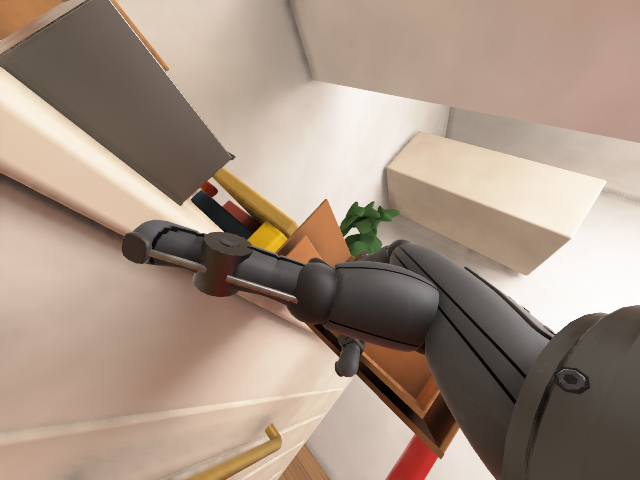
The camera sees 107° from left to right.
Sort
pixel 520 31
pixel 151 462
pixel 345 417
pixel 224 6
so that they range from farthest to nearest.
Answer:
pixel 345 417 → pixel 224 6 → pixel 520 31 → pixel 151 462

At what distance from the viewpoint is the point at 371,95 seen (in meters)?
1.420

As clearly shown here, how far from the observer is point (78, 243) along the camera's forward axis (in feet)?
0.453

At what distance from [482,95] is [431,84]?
0.152 metres

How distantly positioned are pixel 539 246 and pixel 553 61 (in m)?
1.351

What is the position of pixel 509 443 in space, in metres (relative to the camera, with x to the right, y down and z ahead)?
(0.033, 0.035, 0.041)

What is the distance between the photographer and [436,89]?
74.2 cm

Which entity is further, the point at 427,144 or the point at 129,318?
the point at 427,144

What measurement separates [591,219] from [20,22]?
115.77 inches

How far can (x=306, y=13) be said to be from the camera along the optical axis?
85.0 centimetres

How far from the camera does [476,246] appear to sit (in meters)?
1.904

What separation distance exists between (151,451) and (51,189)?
0.327 m

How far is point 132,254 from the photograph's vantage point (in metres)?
0.062

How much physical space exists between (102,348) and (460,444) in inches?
80.55

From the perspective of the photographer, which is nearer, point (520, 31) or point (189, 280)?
point (189, 280)

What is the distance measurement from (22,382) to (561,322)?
240.0 cm

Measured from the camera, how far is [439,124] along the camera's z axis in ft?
7.572

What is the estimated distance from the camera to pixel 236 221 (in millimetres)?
399

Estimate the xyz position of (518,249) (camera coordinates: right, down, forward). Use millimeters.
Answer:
(1345, 64, 1622)

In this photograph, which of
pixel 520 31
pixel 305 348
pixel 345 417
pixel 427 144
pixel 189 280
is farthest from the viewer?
pixel 427 144

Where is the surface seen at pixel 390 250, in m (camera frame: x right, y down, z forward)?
(0.035, 0.005, 0.120)

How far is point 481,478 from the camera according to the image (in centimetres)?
139.2

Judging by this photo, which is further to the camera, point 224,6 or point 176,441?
point 224,6
